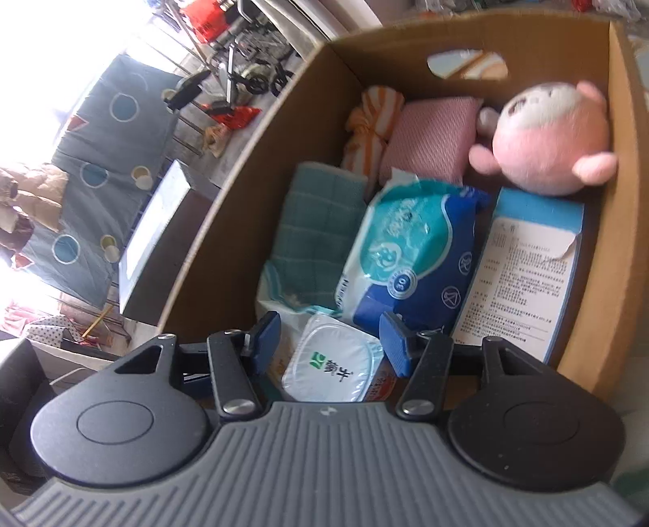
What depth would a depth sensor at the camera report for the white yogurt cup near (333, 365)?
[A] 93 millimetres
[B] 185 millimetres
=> B
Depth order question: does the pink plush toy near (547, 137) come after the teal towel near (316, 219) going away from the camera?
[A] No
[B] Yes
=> A
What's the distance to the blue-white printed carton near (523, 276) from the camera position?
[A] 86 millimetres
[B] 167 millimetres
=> B
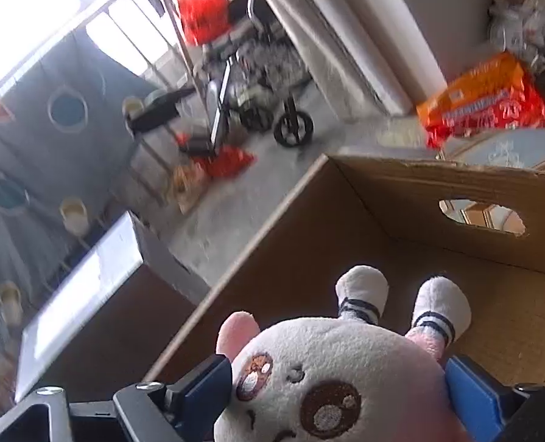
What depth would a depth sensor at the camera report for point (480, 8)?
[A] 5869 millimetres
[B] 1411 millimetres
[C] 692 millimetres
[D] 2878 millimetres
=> B
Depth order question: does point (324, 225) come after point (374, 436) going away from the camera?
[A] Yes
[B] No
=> A
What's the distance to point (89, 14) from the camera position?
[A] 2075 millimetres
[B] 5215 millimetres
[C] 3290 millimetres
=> A
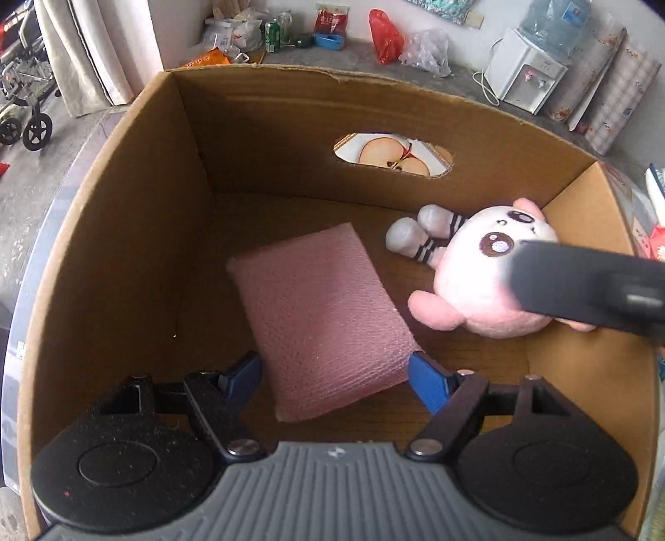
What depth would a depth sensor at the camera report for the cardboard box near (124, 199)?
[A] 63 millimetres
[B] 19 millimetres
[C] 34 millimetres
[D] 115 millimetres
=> D
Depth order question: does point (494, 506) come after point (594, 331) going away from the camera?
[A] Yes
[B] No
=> B
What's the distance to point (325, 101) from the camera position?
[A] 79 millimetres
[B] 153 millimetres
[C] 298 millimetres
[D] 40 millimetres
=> B
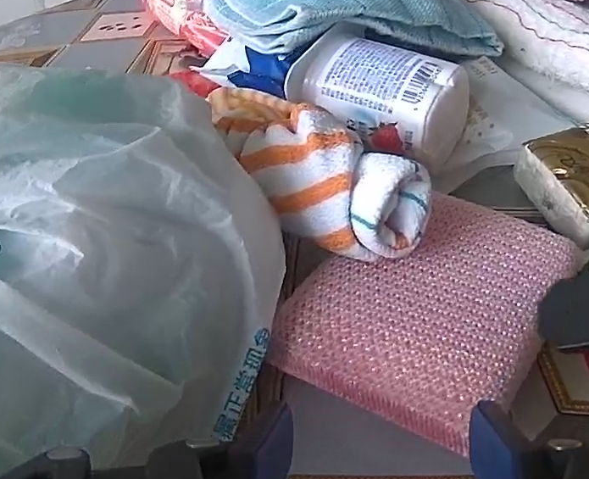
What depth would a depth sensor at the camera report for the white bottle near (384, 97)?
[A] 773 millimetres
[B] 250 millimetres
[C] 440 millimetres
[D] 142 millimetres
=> B
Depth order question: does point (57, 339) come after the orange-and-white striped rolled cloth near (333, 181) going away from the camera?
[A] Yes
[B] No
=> B
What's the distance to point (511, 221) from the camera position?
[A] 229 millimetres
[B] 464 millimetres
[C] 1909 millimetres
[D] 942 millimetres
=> A
